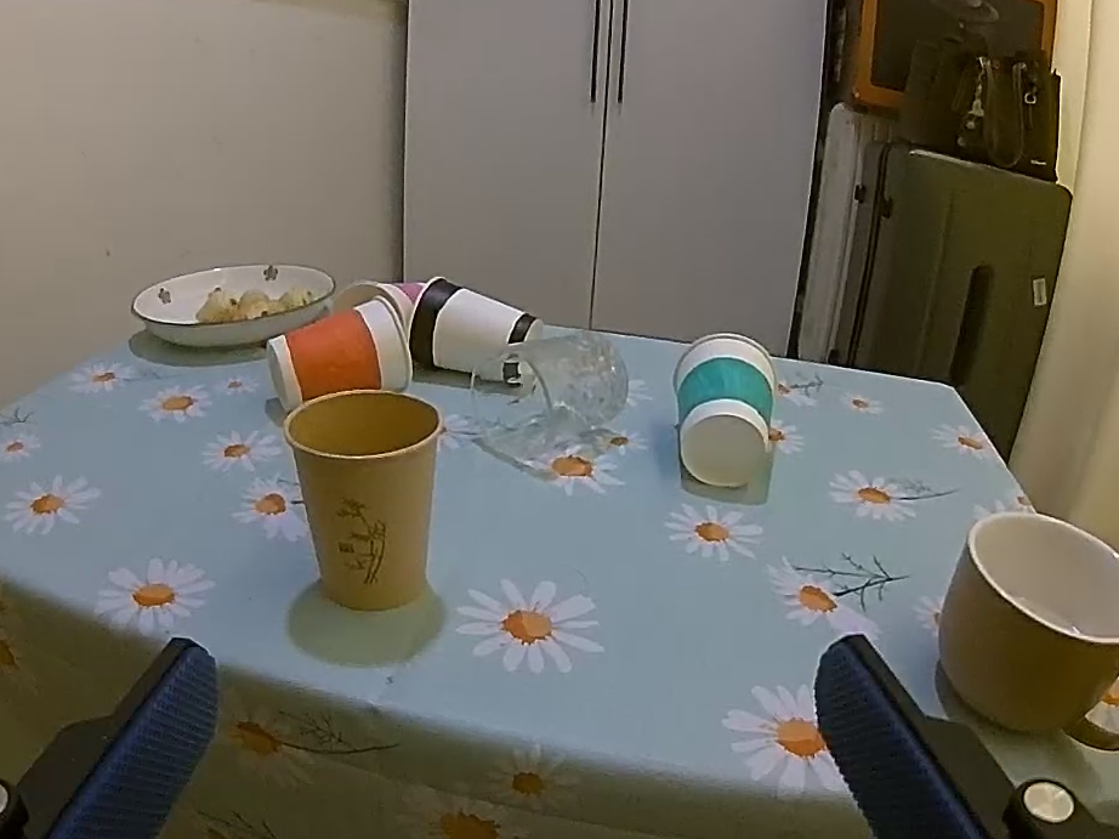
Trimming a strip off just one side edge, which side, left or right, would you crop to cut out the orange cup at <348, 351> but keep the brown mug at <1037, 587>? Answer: left
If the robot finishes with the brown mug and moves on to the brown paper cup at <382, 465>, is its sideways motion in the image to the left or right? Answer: left
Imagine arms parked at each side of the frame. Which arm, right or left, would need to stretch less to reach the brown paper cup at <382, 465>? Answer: left
